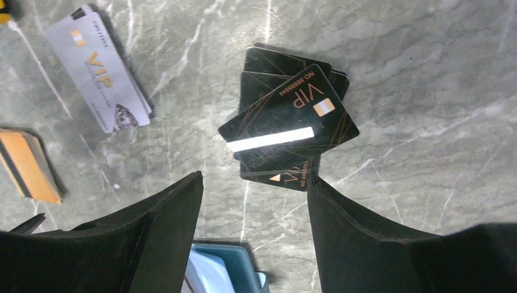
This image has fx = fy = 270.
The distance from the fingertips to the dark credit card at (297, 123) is 4.9 cm.
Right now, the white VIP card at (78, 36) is 17.0 cm from the gripper tips.
